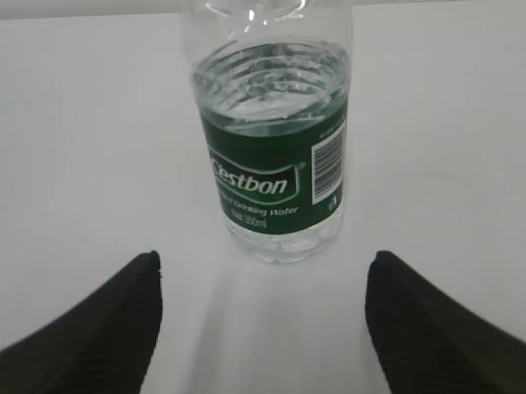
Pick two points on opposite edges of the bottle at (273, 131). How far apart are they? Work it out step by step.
Actual size ≈ 5.1 cm
Edge pixels: (204, 131), (345, 131)
Size in the image = 345 - 204 = 141 px
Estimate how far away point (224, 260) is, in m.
0.191
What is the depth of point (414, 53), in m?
0.313
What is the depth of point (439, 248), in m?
0.184
